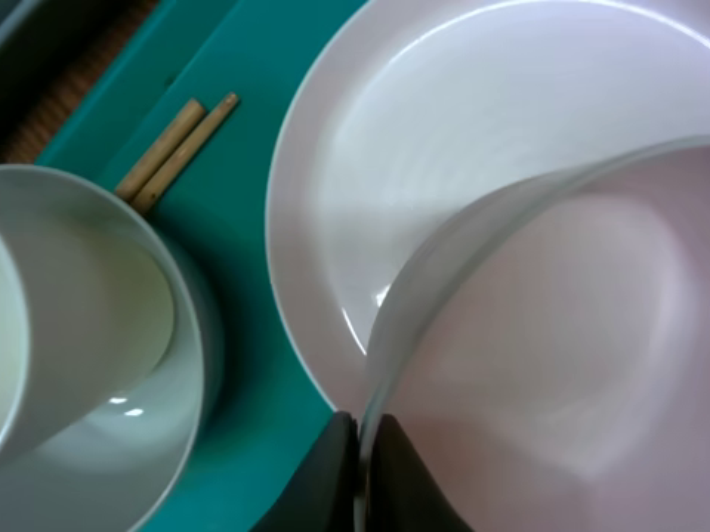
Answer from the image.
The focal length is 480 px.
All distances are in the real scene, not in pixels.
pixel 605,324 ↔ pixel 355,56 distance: 11.8 cm.
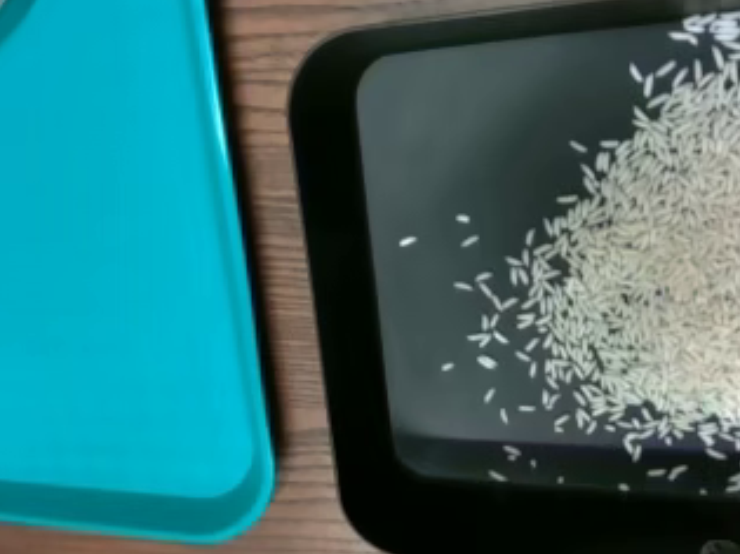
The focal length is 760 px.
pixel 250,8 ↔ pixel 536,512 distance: 21.5 cm.
